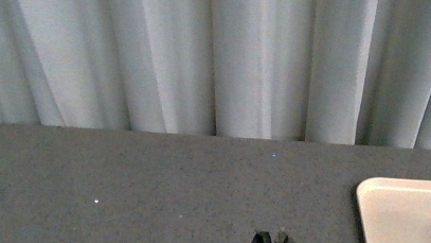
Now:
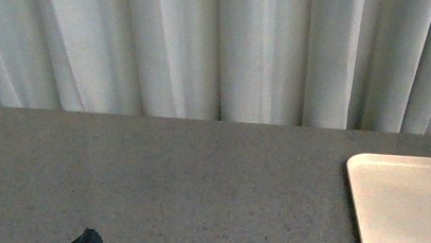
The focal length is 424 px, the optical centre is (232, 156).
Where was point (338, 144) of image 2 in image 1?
[346, 164]
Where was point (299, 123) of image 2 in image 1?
[302, 137]
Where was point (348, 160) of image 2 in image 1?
[359, 186]
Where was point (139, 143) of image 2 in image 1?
[124, 165]
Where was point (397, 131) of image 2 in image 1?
[411, 146]
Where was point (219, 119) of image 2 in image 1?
[214, 133]
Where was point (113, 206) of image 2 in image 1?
out of view
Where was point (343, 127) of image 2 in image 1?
[351, 143]
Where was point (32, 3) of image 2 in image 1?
[0, 9]
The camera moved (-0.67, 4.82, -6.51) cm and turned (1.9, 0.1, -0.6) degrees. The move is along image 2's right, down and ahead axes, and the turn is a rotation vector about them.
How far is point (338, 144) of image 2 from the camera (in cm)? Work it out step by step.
Match in image 1: (346, 164)
Lens distortion: small
Without the rotation = (346, 164) rotated by (-1.9, -0.1, 0.6) degrees = (345, 179)
Shift in y = 179 - 144 = 35 px
Pixels from centre = 179 - 156 = 23 px
Depth = (focal length * move down - pixels from centre * move ahead) / shift = (424 * 4.82 - 23 * (-6.51)) / 35 = (2043.68 - (-149.73)) / 35 = 2193.41 / 35 = 62.7 cm
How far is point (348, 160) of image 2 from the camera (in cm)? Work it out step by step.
Match in image 1: (359, 186)
Lens distortion: small
Without the rotation = (359, 186) rotated by (-1.9, -0.1, 0.6) degrees = (358, 201)
Shift in y = 201 - 160 = 41 px
Pixels from centre = 201 - 156 = 45 px
Depth = (focal length * move down - pixels from centre * move ahead) / shift = (424 * 4.82 - 45 * (-6.51)) / 41 = (2043.68 - (-292.95)) / 41 = 2336.63 / 41 = 57.0 cm
